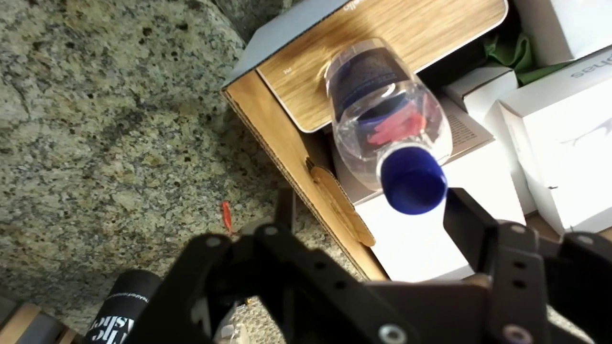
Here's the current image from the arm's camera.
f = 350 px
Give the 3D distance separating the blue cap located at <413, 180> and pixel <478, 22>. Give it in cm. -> 21.2 cm.
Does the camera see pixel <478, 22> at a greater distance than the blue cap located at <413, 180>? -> Yes.
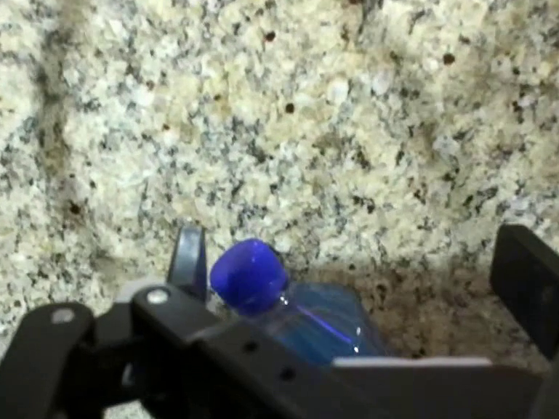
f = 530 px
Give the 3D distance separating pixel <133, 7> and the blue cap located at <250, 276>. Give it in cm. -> 12.7 cm.
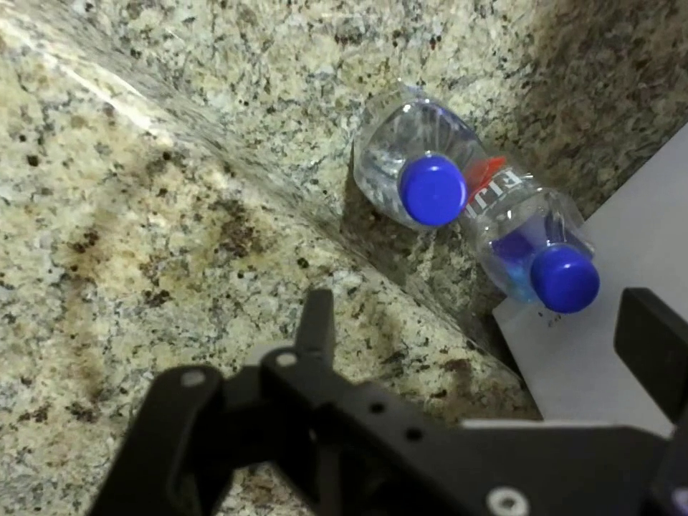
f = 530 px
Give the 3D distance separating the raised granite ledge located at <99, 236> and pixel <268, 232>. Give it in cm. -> 9.5 cm.
